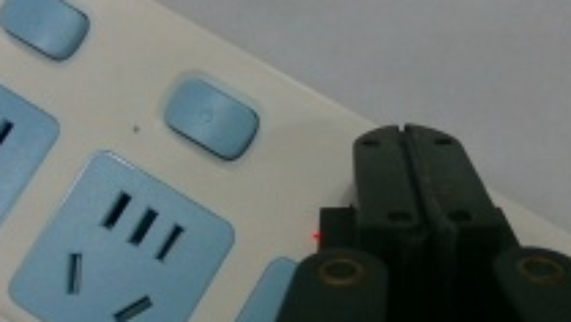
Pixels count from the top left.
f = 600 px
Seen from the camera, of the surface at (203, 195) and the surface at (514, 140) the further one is the surface at (514, 140).
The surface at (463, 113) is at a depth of 14.4 cm.
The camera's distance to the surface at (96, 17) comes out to 12.8 cm.
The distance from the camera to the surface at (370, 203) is 8.1 cm.
